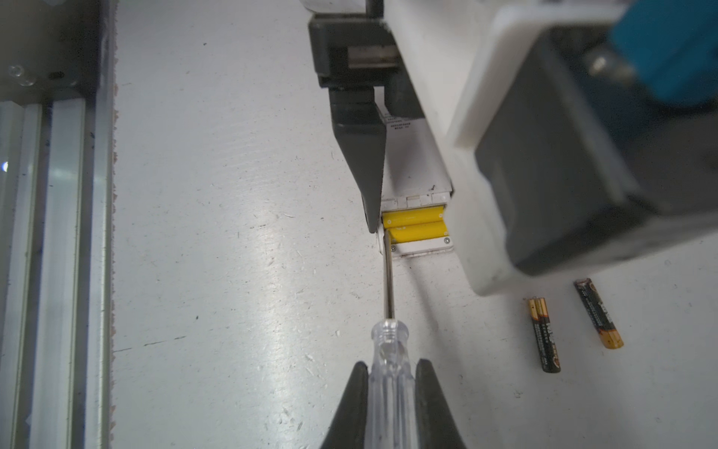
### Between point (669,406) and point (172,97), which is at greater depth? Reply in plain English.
Between point (669,406) and point (172,97), the one lying at greater depth is point (172,97).

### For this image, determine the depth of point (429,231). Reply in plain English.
The distance from the camera to point (429,231) is 166 mm.

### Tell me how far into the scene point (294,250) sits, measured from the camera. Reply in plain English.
From the lens, point (294,250) is about 173 mm away.

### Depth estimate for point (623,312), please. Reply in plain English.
Point (623,312) is at a depth of 173 mm.

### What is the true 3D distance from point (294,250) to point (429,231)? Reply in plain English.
The vector from point (294,250) to point (429,231) has a length of 93 mm.

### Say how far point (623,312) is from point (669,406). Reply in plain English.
From point (623,312) to point (669,406) it is 58 mm.

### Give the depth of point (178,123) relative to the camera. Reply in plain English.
The camera's distance to point (178,123) comes out to 191 mm.

